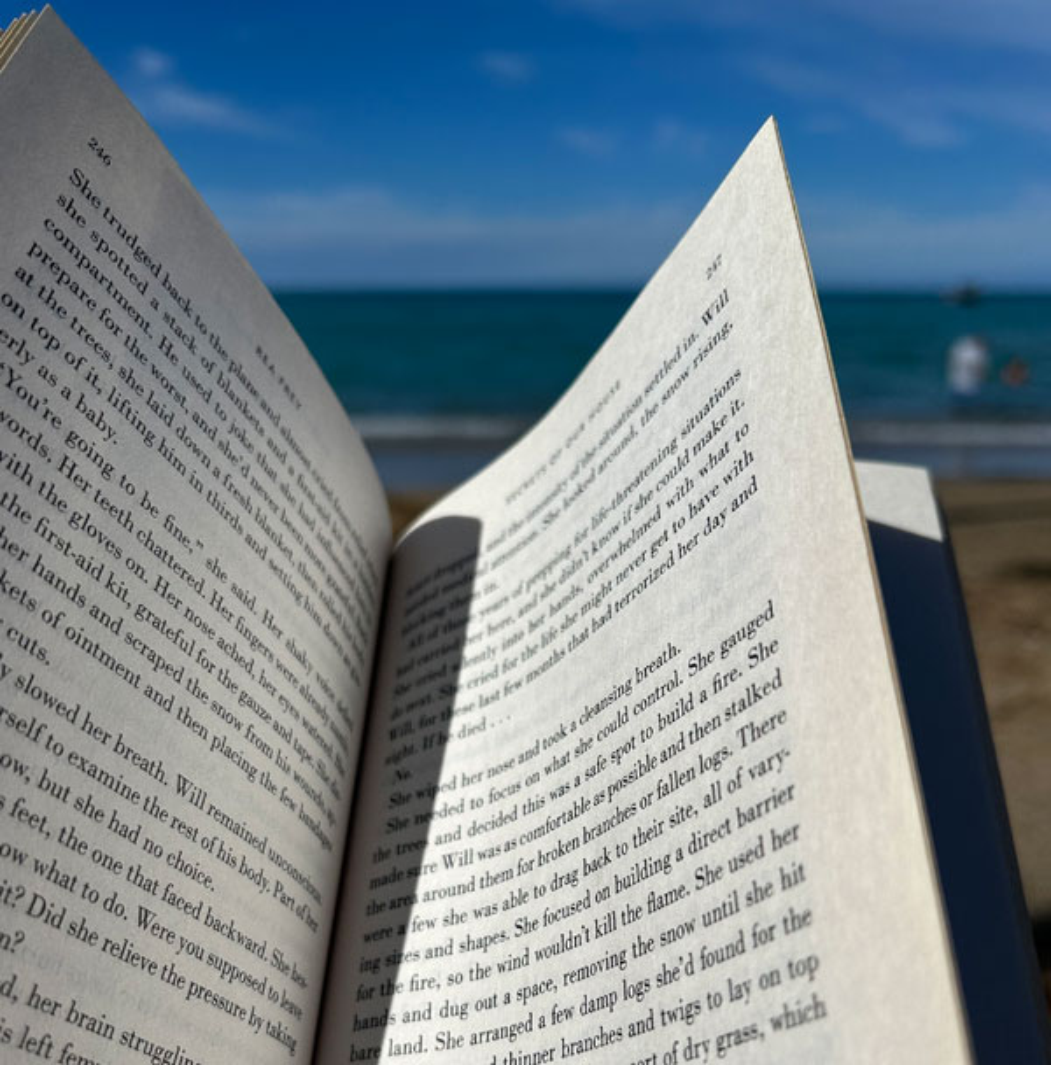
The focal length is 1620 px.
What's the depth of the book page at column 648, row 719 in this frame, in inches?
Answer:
9.9
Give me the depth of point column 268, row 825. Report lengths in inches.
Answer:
10.7
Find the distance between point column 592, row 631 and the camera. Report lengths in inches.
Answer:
10.9
